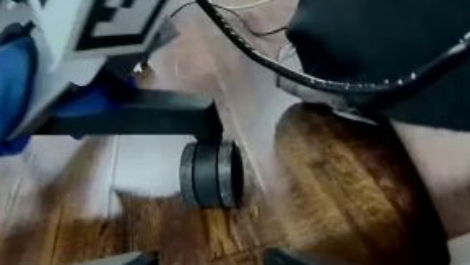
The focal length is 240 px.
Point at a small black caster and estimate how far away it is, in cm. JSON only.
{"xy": [213, 173], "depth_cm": 19.1}
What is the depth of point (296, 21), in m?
0.218
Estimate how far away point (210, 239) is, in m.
0.203
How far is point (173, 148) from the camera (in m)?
0.296
